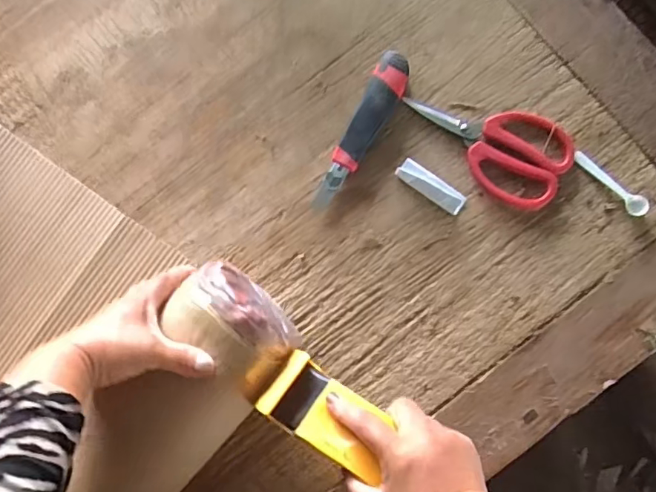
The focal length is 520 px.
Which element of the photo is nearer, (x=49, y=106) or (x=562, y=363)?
(x=562, y=363)

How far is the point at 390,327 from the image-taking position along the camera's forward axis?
559mm

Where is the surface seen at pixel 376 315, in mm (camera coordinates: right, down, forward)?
(53, 75, 562)

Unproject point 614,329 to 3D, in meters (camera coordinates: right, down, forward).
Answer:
(0.299, 0.087, 0.542)

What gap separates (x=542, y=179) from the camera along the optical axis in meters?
0.544

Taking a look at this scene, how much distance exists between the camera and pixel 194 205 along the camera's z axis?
59.0 cm

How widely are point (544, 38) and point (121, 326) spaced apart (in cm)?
51.8

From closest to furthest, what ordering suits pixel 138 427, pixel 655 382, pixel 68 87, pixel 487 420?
pixel 138 427 → pixel 487 420 → pixel 68 87 → pixel 655 382

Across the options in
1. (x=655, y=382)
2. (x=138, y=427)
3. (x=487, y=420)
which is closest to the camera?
(x=138, y=427)

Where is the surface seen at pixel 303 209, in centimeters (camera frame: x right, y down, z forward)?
(-2.7, -4.0, 57.6)

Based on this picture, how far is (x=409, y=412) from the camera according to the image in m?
0.439

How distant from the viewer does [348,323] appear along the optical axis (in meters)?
0.562

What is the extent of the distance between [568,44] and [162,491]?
0.611 m

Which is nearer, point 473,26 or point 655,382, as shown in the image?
point 473,26

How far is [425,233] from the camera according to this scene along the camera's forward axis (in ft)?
1.838

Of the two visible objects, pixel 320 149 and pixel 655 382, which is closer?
pixel 320 149

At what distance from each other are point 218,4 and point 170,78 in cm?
10.3

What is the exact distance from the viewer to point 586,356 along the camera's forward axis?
0.543 metres

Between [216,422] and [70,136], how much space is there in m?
0.371

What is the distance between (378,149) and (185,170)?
221 millimetres

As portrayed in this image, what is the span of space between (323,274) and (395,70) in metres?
0.233

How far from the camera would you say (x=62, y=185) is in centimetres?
59.0

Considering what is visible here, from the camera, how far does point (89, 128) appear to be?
1.967 ft
